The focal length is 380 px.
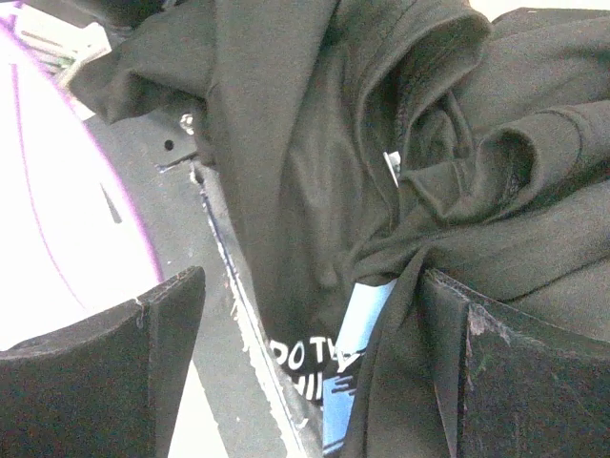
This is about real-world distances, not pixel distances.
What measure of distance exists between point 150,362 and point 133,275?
0.486 feet

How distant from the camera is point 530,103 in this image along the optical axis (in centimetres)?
14.0

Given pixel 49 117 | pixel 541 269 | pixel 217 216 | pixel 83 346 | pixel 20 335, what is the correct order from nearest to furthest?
1. pixel 83 346
2. pixel 541 269
3. pixel 217 216
4. pixel 49 117
5. pixel 20 335

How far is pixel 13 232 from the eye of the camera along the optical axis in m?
0.258

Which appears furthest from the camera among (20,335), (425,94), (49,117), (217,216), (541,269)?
(20,335)

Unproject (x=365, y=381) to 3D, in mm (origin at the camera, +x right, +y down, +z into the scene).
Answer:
(19, 52, 133)

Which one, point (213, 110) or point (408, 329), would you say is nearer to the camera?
point (408, 329)

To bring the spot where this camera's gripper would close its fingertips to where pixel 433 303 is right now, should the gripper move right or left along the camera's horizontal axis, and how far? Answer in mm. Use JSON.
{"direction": "right", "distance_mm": 42}

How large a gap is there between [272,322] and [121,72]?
0.130 meters

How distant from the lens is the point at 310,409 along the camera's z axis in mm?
209

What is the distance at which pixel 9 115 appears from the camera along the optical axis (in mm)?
243

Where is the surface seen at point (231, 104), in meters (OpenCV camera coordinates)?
(-0.032, -0.052, 0.150)

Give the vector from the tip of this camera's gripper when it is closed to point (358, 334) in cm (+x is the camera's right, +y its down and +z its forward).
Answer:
(1.9, 2.3, -0.5)

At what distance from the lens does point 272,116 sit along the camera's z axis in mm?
149

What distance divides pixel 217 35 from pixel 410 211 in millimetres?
105

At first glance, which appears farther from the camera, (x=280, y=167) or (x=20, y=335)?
(x=20, y=335)

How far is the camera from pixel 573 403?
0.195ft

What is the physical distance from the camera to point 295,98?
0.481 ft

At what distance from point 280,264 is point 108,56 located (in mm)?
133

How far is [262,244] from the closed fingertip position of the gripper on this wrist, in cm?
2.3

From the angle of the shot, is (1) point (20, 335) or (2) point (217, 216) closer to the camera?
(2) point (217, 216)

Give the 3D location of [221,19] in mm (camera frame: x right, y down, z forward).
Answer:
(-36, -86, 149)

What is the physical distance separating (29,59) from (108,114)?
10.9cm

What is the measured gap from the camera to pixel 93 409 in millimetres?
74

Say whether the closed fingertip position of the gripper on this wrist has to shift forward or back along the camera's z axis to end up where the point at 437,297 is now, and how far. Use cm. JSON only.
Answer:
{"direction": "back", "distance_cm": 2.7}

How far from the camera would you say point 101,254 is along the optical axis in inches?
9.34

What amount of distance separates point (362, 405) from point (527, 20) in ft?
0.530
